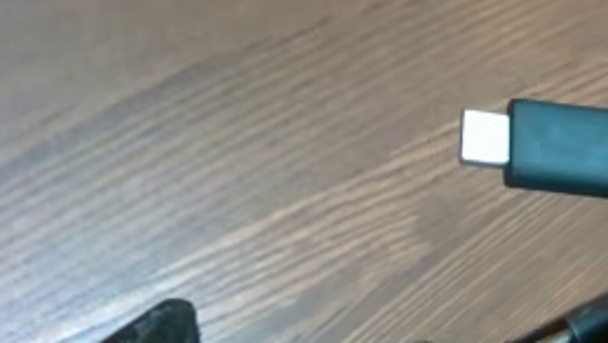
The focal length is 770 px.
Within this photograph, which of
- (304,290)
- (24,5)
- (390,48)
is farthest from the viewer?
(390,48)

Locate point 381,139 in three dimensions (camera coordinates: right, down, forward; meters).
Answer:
(0.056, -0.023, 0.550)

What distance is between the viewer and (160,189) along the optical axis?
49.7 cm

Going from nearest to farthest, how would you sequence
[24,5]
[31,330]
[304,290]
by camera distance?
[31,330] → [304,290] → [24,5]

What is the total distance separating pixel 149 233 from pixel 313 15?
8.18 inches

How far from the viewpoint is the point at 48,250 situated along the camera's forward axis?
46.6 centimetres

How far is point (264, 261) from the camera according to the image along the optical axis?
1.610 feet

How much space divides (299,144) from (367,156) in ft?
0.16

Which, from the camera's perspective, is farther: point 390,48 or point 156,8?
point 390,48

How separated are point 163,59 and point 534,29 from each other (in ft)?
1.03

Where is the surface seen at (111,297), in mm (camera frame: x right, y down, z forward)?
(-102, 67, 463)

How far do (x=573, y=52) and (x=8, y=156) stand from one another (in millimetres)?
440

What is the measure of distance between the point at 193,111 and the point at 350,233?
0.13m

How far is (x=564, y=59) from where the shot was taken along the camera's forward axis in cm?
63.1

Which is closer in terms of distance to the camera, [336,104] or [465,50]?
[336,104]

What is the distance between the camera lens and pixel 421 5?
617 millimetres

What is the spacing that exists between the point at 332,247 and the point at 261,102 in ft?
0.37

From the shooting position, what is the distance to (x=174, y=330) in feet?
0.31

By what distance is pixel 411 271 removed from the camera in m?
0.51

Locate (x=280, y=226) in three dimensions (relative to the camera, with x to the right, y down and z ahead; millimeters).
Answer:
(-12, 34, 503)

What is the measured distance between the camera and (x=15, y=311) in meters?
0.45

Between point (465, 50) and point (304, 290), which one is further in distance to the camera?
point (465, 50)

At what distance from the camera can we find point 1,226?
467mm
